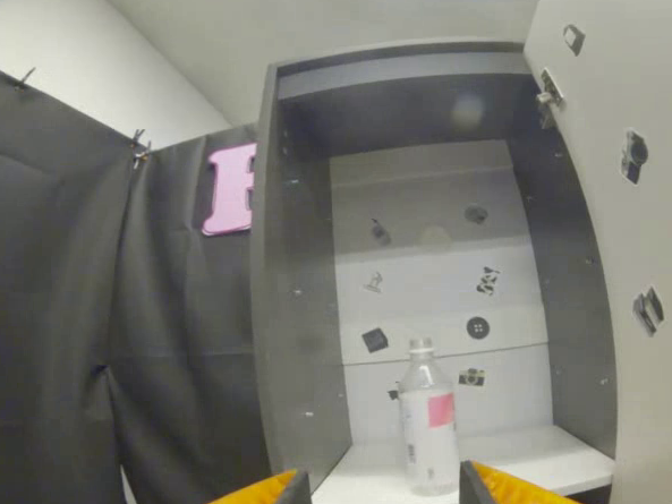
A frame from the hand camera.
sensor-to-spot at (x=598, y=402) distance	32 centimeters
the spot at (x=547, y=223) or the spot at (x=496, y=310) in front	the spot at (x=547, y=223)
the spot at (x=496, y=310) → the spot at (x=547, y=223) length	20 centimeters
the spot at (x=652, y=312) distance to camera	21 centimeters
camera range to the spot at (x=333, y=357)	57 centimeters
